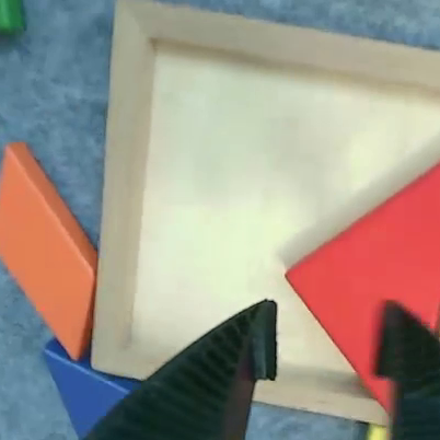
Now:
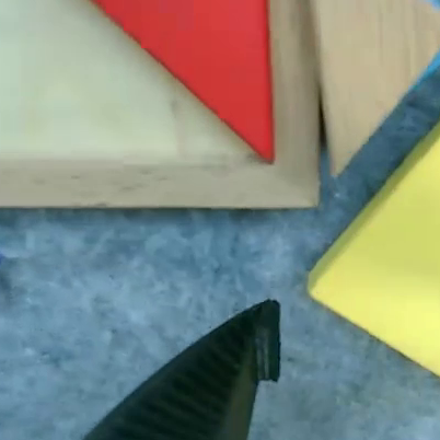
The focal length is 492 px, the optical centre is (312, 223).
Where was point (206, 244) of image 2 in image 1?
[345, 438]
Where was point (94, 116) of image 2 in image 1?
[307, 353]
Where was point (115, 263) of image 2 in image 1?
[279, 438]
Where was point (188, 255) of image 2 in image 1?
out of view
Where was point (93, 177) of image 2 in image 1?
[297, 391]
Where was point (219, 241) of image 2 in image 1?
[354, 437]
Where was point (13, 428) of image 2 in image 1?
out of view
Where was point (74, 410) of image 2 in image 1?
out of view
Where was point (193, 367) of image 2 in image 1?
on the gripper
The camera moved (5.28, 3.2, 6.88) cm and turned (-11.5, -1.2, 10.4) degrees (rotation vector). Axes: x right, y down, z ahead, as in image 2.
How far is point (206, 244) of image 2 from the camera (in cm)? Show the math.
Same point in image 1: (345, 438)
Lens distortion: small
With the camera's turn undone = (345, 438) rotated by (11.5, 1.2, -10.4) degrees = (380, 320)
Parallax in x = 380 − 206 = 174 px
Pixels from centre = 380 − 312 = 68 px
Depth = (focal length × move right − pixels from centre × move ahead) / parallax = (492 × 5.28 − 68 × 6.88) / 174 = (2597.76 − 467.84) / 174 = 2129.92 / 174 = 12.2 cm
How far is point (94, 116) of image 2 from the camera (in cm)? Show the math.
Same point in image 1: (307, 353)
Lens distortion: small
With the camera's turn undone = (307, 353) rotated by (11.5, 1.2, -10.4) degrees = (331, 250)
Parallax in x = 331 − 94 = 237 px
Pixels from centre = 331 − 312 = 19 px
Depth = (focal length × move right − pixels from centre × move ahead) / parallax = (492 × 5.28 − 19 × 6.88) / 237 = (2597.76 − 130.72) / 237 = 2467.04 / 237 = 10.4 cm
